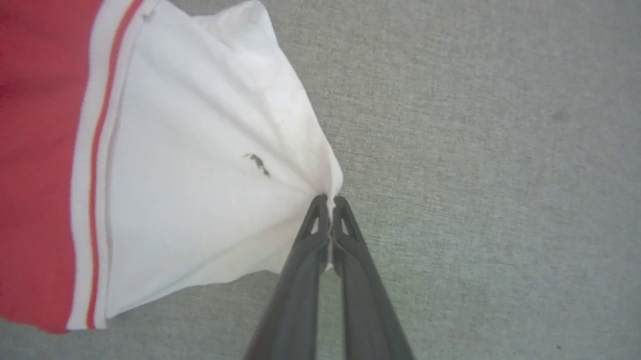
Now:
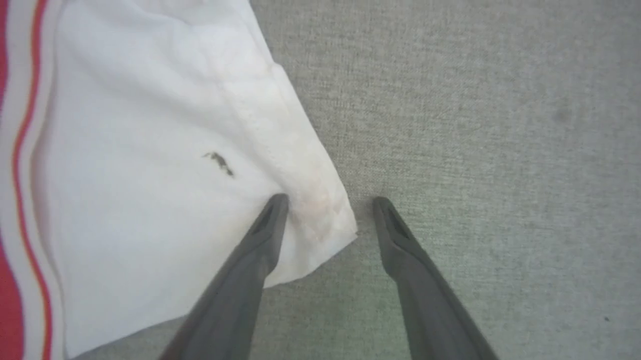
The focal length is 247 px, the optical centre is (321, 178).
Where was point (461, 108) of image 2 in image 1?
[442, 159]
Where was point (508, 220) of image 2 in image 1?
[475, 254]
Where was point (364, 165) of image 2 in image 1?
[360, 199]
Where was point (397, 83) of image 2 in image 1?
[391, 135]
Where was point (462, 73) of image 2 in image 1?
[444, 132]
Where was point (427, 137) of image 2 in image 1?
[412, 181]
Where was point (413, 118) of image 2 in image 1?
[402, 164]
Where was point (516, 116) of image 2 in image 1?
[486, 169]
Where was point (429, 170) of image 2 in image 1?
[412, 207]
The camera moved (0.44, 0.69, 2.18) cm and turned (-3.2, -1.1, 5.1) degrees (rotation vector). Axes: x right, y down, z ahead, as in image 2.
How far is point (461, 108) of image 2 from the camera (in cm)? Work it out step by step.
In image 1: (442, 159)
Lens distortion: small
Without the rotation = (442, 159) rotated by (3.2, 1.1, -5.1) degrees = (446, 134)
Parallax in y = 134 - 108 = 26 px
Pixels from centre = 134 - 178 = -44 px
Depth = (focal length * move down - pixels from centre * move ahead) / parallax = (247 * 0.69 - (-44) * 2.18) / 26 = (170.43 - (-95.92)) / 26 = 266.35 / 26 = 10.2 cm
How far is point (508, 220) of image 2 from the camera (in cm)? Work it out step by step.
In image 1: (475, 254)
Lens distortion: small
Without the rotation = (475, 254) rotated by (3.2, 1.1, -5.1) degrees = (485, 226)
Parallax in x = 485 - 508 = -23 px
Pixels from centre = 485 - 321 = 164 px
Depth = (focal length * move right - pixels from centre * move ahead) / parallax = (247 * 0.44 - 164 * 2.18) / (-23) = (108.68 - 357.52) / (-23) = -248.84 / (-23) = 10.8 cm
